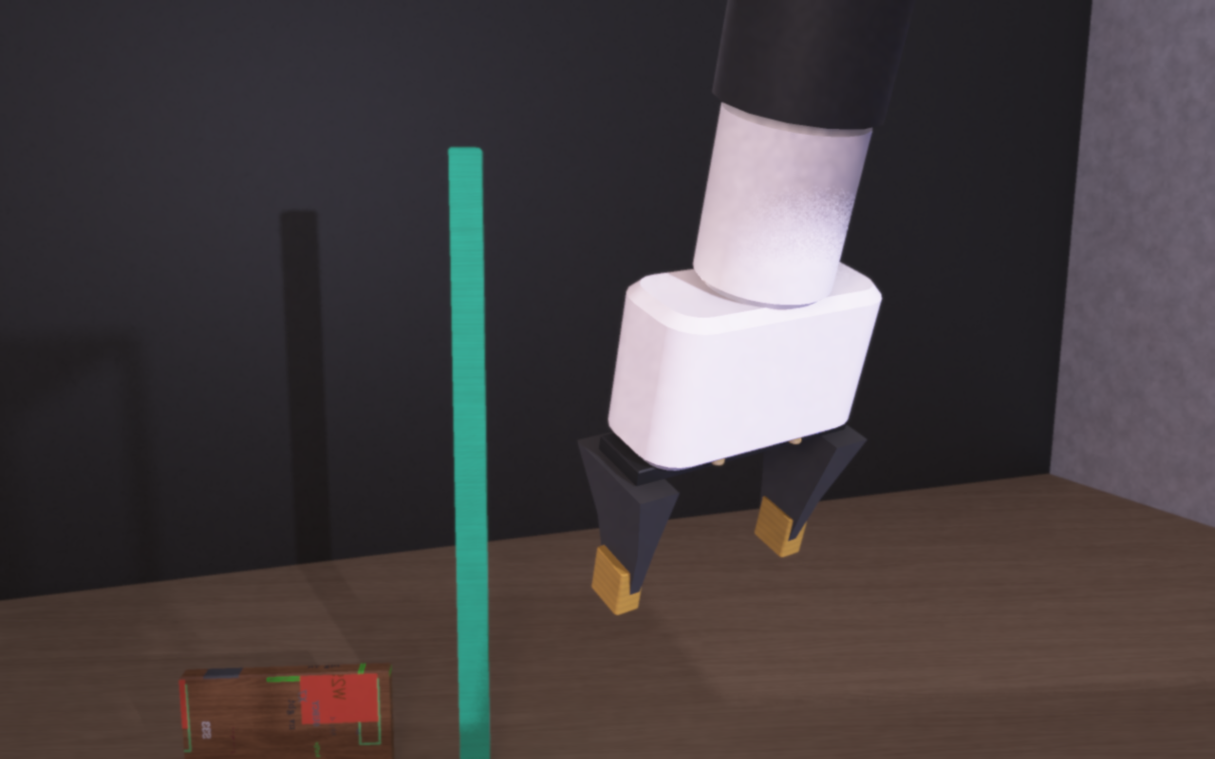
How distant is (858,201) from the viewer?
4007 millimetres

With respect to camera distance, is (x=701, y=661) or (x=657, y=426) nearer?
(x=657, y=426)

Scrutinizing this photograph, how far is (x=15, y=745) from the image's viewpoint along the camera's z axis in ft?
7.46

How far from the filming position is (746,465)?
13.183 ft

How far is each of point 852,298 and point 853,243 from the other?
385.9cm

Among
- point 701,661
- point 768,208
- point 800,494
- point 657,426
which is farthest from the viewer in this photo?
point 701,661

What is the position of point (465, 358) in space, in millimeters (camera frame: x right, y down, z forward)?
(-266, -40, 1868)

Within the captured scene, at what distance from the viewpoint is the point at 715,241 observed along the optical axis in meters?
0.30

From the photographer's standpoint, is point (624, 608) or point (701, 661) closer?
point (624, 608)

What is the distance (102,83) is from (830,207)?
319.9 centimetres

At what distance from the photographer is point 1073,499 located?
167.14 inches

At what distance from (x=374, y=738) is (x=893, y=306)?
9.461 feet

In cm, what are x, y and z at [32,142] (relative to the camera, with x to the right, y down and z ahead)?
(-168.2, -69.3, 291.1)

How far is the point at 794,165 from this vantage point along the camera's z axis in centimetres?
27.8

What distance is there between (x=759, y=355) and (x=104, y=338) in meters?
3.19

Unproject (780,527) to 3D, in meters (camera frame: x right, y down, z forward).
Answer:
(0.067, 0.057, 0.385)

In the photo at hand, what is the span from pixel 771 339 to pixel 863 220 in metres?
3.90

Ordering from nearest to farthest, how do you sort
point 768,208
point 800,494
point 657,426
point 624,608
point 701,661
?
1. point 768,208
2. point 657,426
3. point 624,608
4. point 800,494
5. point 701,661

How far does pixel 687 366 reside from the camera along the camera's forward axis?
11.59 inches

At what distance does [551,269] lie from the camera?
3.57 meters

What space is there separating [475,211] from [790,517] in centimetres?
151.8

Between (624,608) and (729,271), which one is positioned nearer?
(729,271)

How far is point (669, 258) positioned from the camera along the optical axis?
147.14 inches
